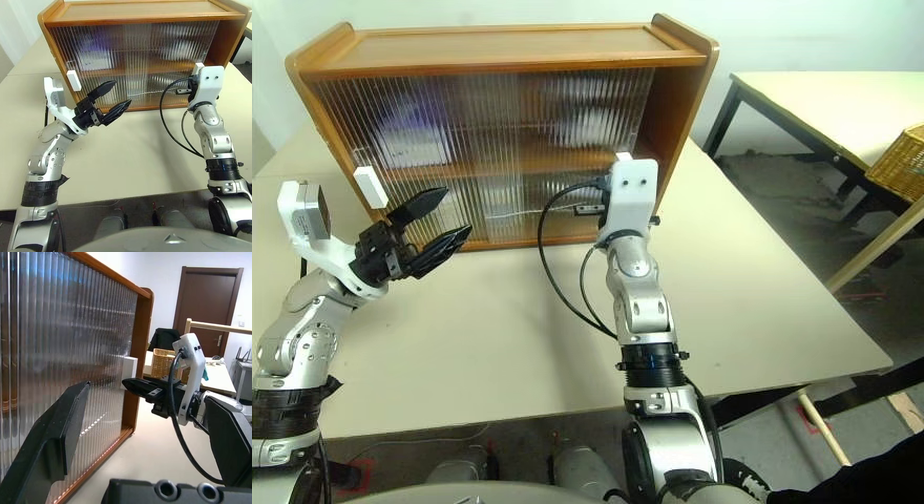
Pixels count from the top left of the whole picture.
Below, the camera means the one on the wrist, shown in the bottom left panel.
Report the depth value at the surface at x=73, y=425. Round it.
approximately 8cm
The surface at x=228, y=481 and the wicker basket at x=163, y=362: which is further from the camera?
the wicker basket at x=163, y=362
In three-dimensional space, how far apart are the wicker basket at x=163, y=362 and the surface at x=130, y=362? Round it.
approximately 72cm
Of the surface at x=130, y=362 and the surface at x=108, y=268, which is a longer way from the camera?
the surface at x=130, y=362
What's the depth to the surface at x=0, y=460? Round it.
approximately 19cm
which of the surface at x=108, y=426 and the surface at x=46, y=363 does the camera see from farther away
the surface at x=108, y=426
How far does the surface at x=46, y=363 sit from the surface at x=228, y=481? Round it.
approximately 19cm
